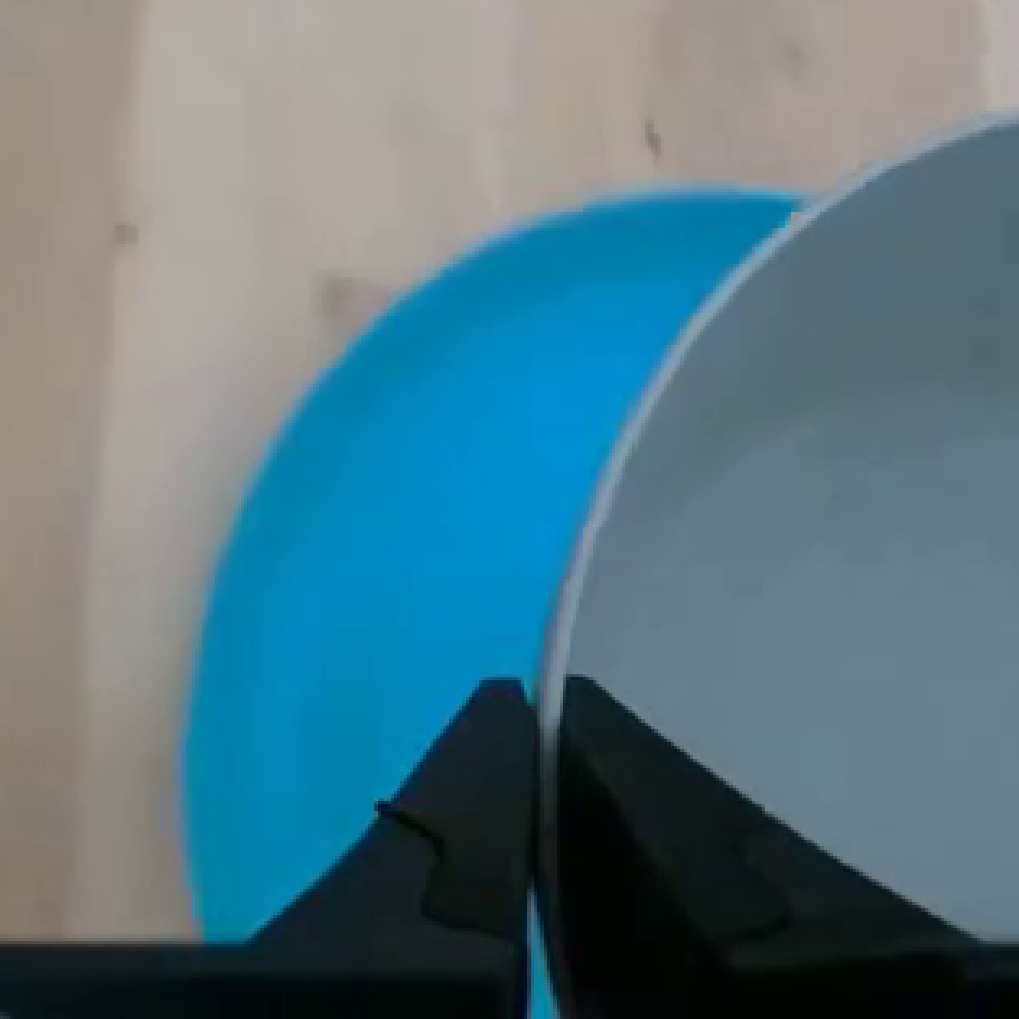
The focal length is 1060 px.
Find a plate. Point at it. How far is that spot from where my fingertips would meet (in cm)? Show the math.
Where the fingertips would meet: pixel (531, 724), depth ≈ 10.9 cm
Plate: pixel (421, 489), depth ≈ 22.9 cm
Ahead = object depth − fingertip depth = 22.9 − 10.9 = 12.0 cm
Right of the fingertips ≈ -1.2 cm
Down from the fingertips ≈ -3.0 cm
Distance = √(ahead² + right² + down²) = √(12.0² + (-1.2)² + (-3.0)²) = 12.4 cm
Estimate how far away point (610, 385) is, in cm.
24.7
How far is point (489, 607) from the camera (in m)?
0.234
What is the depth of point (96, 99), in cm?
24.5
